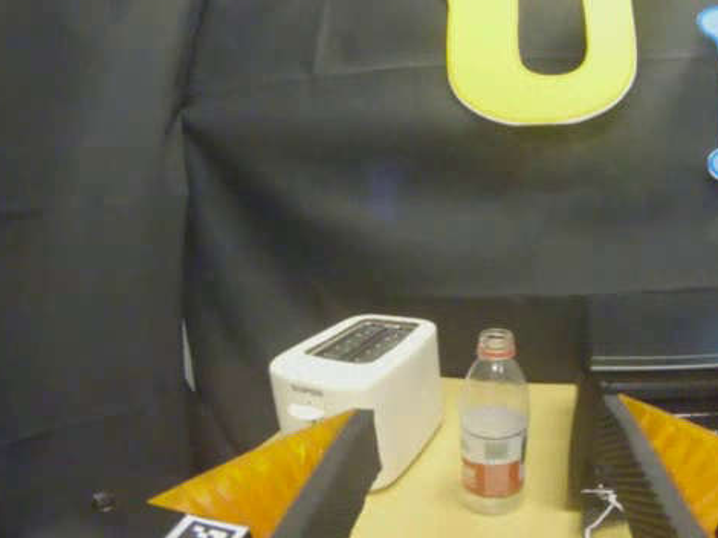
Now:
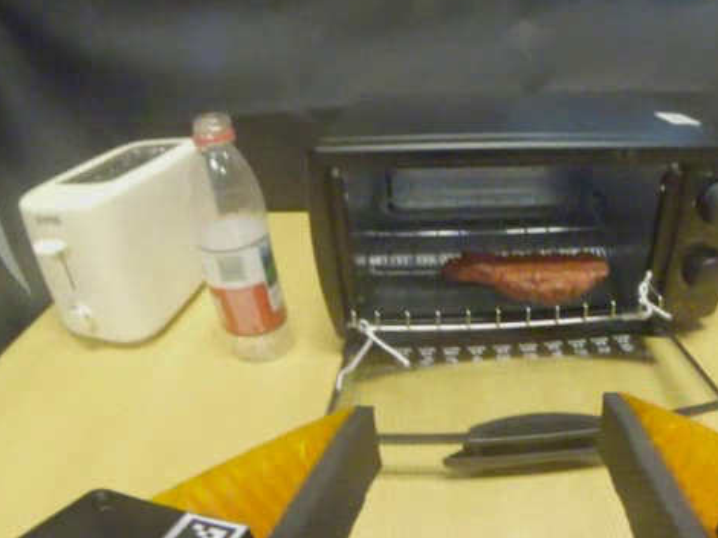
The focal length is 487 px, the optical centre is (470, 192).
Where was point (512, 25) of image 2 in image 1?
[712, 219]
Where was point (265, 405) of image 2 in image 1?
out of view
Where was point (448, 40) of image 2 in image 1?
[658, 231]
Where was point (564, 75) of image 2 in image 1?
out of view
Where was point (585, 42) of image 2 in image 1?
out of view
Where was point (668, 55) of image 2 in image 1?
out of view
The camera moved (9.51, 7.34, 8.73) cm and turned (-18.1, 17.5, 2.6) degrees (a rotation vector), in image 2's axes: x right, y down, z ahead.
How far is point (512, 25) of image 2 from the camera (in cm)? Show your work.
In image 1: (712, 219)
Lens distortion: too large to triangulate
Estimated depth ≈ 68.5 cm
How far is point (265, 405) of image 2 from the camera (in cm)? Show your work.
In image 1: out of view, so can't triangulate
Estimated depth ≈ 34.2 cm
